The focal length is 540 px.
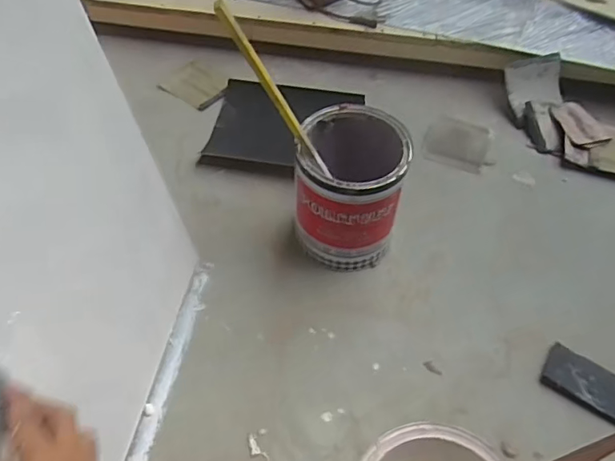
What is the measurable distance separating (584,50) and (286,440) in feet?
2.901

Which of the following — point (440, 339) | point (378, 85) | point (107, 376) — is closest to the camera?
point (107, 376)

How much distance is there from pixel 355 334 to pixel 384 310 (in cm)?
6.6

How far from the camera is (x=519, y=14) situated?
1.058 meters

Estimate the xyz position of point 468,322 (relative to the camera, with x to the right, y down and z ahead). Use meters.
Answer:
(0.235, 0.135, 0.780)

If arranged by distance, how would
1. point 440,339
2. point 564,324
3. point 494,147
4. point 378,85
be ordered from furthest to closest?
point 378,85 → point 494,147 → point 564,324 → point 440,339

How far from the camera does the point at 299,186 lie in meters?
0.754

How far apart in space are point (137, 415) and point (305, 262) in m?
0.332

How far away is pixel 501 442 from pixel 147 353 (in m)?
0.475

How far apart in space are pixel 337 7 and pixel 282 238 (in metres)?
0.519

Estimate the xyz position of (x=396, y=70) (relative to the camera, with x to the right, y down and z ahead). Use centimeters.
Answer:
(17.9, -32.1, 107.6)

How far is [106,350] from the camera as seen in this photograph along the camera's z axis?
0.636 m

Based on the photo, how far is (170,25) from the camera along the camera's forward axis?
3.546 feet

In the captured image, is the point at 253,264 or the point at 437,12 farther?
the point at 437,12

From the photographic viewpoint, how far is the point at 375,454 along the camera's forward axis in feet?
1.637

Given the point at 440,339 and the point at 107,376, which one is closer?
the point at 107,376

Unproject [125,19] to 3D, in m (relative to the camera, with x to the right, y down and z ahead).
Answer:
(-0.370, -0.428, 1.087)

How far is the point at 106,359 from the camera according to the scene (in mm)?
636

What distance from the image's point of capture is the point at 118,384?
2.156 ft

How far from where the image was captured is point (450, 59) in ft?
3.419

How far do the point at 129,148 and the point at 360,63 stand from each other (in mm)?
610

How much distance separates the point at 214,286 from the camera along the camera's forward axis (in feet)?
2.684

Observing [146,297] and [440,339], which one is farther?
[440,339]
